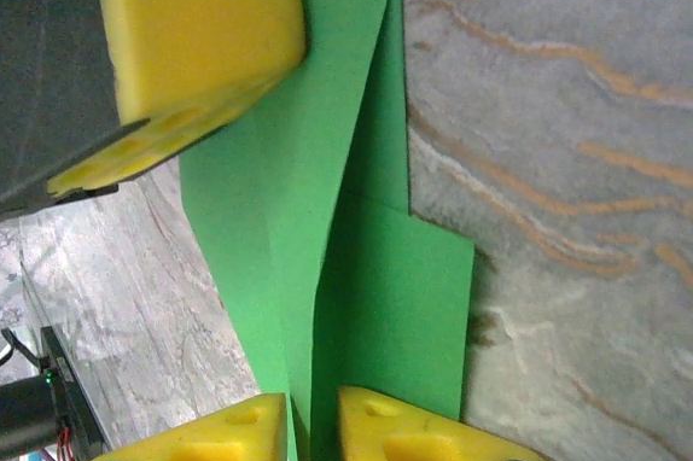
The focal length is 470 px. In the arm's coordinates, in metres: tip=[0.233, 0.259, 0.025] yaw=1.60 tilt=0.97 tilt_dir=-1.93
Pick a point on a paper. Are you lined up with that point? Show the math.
Paper: pixel (403, 295)
Spot straight below the gripper: (313, 413)
Offset right in the image ≈ 0.016 m
Offset up in the image ≈ 0.026 m
Image right, in the arm's axes = (cos(yaw), sin(yaw)) = (cos(1.60), sin(1.60)) = (-0.029, 1.000)
Image up, in the arm's axes = (-sin(yaw), cos(yaw)) = (-1.000, -0.029)
Move = offset right × image right + offset up × image up = 0.016 × (-0.029, 1.000) + 0.026 × (-1.000, -0.029) = (-0.026, 0.015) m
Target = tip + move = (0.233, 0.259) + (-0.026, 0.015) = (0.207, 0.274) m
Length of the move = √((-0.026)² + 0.015²) = 0.030 m
Lined up (within 0.02 m)? 0.030 ≥ 0.02, so no
